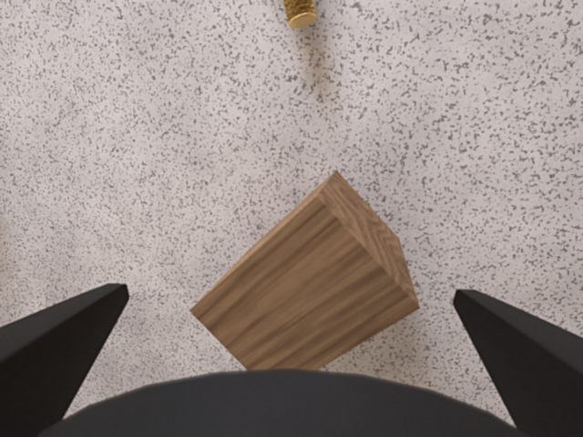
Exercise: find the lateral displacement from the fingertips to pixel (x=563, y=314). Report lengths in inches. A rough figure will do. right by 5 in
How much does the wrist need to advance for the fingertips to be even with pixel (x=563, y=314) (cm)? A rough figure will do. 3 cm
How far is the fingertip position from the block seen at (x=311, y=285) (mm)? 7 mm
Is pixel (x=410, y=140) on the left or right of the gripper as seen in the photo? right
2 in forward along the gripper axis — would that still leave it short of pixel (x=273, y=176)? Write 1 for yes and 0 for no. 1
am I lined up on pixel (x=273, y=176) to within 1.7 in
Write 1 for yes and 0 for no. 1
